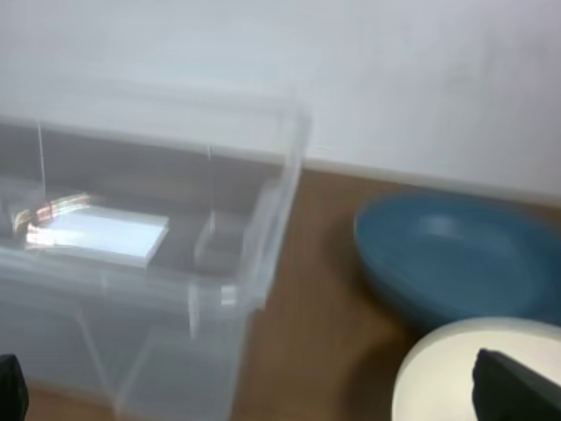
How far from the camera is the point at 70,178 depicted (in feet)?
1.614

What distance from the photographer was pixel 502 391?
84 millimetres

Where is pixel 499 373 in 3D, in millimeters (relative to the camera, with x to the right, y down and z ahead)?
(40, 30, 86)

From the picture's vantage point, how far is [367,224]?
17.54 inches

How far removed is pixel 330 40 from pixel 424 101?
138 mm

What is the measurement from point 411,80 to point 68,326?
48.4 cm

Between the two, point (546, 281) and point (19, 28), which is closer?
point (546, 281)

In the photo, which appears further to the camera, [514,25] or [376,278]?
[514,25]

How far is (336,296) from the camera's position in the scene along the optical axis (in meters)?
0.410

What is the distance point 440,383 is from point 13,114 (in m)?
0.481

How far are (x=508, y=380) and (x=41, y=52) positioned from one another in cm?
71.9

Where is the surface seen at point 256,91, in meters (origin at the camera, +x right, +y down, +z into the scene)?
(-0.034, -0.160, 0.604)

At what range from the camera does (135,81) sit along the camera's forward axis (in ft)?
2.053

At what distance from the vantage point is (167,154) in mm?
456

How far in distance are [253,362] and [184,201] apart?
21.0 cm

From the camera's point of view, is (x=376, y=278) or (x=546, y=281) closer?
(x=376, y=278)

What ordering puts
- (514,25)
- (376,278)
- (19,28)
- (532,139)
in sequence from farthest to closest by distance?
(19,28), (532,139), (514,25), (376,278)

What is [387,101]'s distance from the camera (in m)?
0.582

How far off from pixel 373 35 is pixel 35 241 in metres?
0.443

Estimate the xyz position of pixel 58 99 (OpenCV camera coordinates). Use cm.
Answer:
(-23.1, -11.5, 44.4)

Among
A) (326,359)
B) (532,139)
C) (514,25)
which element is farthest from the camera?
(532,139)

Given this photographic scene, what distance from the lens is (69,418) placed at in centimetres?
27.7

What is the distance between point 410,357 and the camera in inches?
11.57
